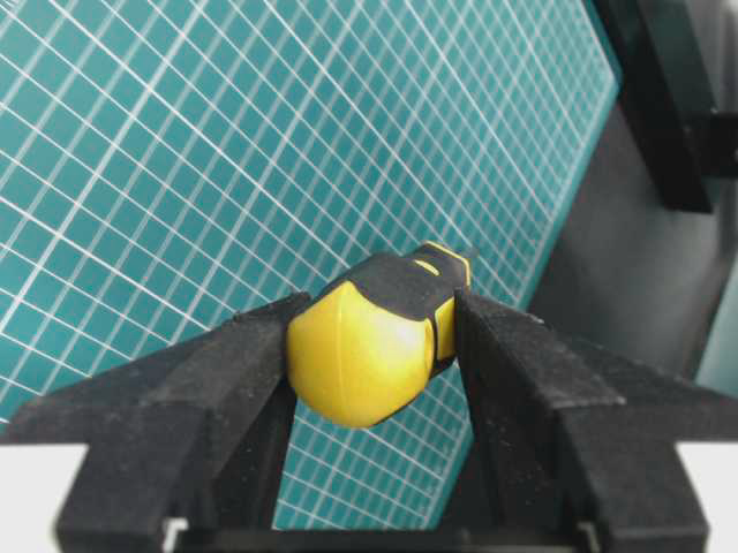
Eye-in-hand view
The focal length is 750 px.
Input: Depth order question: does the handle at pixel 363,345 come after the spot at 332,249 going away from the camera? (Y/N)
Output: N
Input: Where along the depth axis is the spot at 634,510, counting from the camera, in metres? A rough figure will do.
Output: 0.08
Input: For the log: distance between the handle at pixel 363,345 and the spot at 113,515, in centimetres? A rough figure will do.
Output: 7
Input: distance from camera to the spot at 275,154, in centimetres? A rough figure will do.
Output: 24
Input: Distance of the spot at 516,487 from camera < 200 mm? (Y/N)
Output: Y
